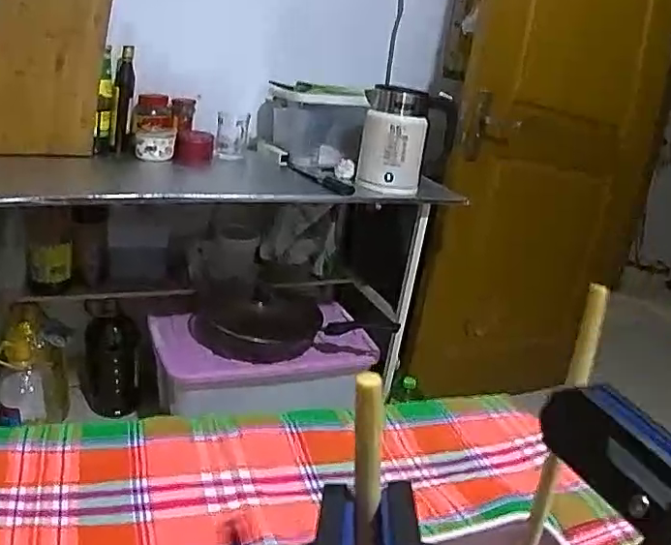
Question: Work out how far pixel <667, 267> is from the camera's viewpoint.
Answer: around 3.47m

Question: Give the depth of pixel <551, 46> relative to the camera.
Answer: around 1.45m

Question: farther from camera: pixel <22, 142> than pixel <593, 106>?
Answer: no

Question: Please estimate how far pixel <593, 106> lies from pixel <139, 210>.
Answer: around 1.29m

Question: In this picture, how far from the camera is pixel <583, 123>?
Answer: around 1.61m

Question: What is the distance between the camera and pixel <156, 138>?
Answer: around 1.36m

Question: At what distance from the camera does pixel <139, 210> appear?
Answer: around 1.41m

